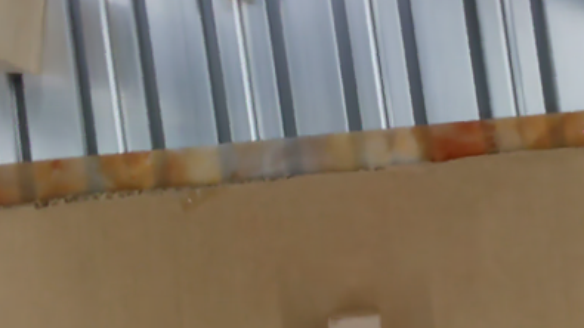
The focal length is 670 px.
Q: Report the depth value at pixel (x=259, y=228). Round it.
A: In camera coordinates, pixel (x=259, y=228) has a depth of 40 centimetres.
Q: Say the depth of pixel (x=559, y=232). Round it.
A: Pixel (x=559, y=232) sits 38 centimetres from the camera.
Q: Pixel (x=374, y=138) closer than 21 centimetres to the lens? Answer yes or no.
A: No
